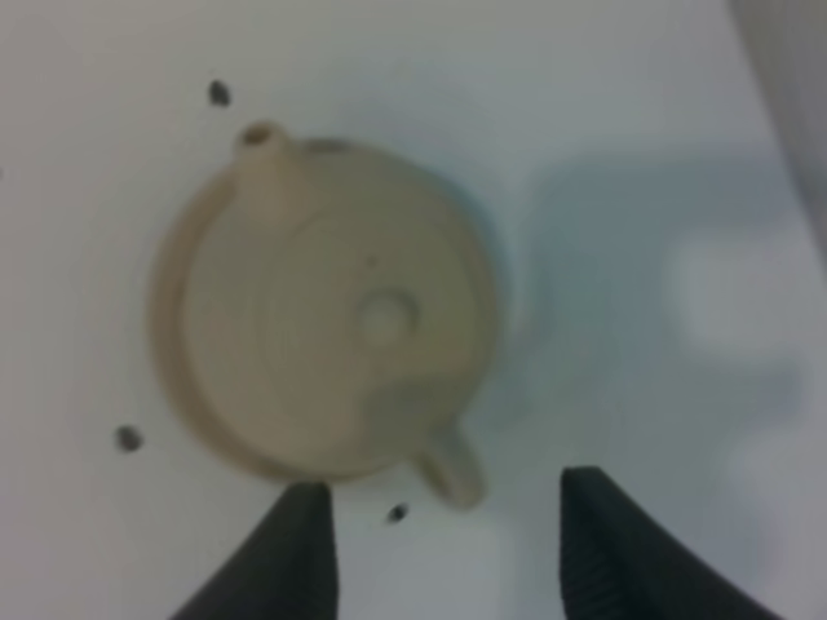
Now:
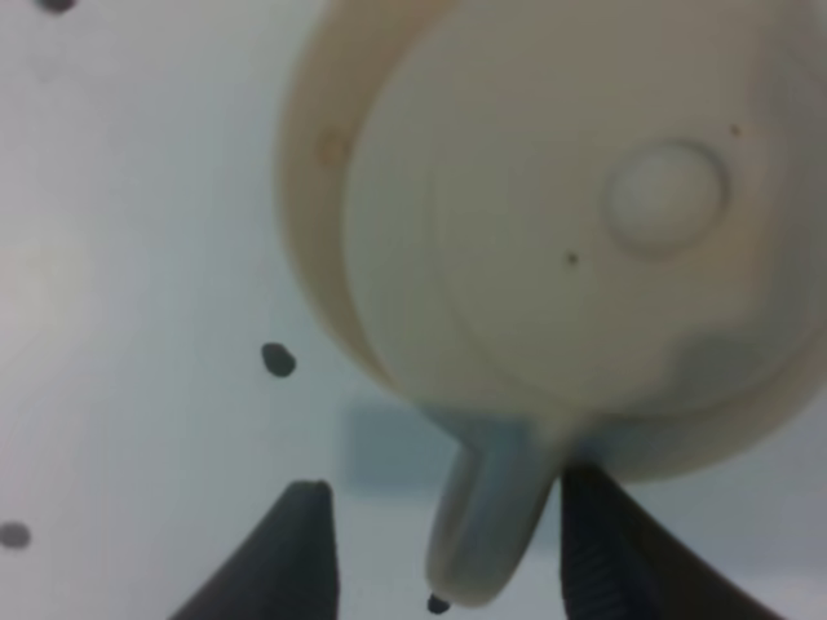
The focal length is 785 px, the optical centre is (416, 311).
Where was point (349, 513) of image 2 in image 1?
[172, 540]
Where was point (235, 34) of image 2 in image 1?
[106, 191]
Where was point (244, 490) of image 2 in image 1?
[89, 525]
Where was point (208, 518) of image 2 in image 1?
[58, 549]
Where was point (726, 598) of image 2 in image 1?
on the gripper
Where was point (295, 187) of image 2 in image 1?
[144, 298]
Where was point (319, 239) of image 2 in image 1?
[161, 335]
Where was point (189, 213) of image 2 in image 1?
[60, 314]
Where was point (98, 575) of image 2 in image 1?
out of view
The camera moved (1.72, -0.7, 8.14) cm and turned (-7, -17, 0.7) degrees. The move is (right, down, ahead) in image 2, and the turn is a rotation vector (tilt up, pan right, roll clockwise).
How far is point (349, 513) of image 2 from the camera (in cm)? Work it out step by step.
In image 1: (172, 540)
Lens distortion: small
With the camera's turn undone = (172, 540) rotated by (7, 17, -0.7) degrees = (418, 432)
Parallax in y = 432 - 513 = -81 px
Pixels from centre = 432 - 311 = 121 px
Depth = (focal length * move down - pixels from centre * move ahead) / parallax = (785 * (-0.7) - 121 * 8.14) / (-81) = (-549.5 - 984.94) / (-81) = -1534.44 / (-81) = 18.9 cm
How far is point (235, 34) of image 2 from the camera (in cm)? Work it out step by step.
In image 1: (106, 191)
Lens distortion: small
With the camera's turn undone = (106, 191) rotated by (7, 17, -0.7) degrees = (347, 104)
Parallax in x = 347 - 235 = 112 px
Pixels from centre = 347 - 416 = -69 px
Depth = (focal length * move right - pixels from centre * move ahead) / parallax = (785 * 1.72 - (-69) * 8.14) / 112 = (1350.2 - (-561.66)) / 112 = 1911.86 / 112 = 17.1 cm
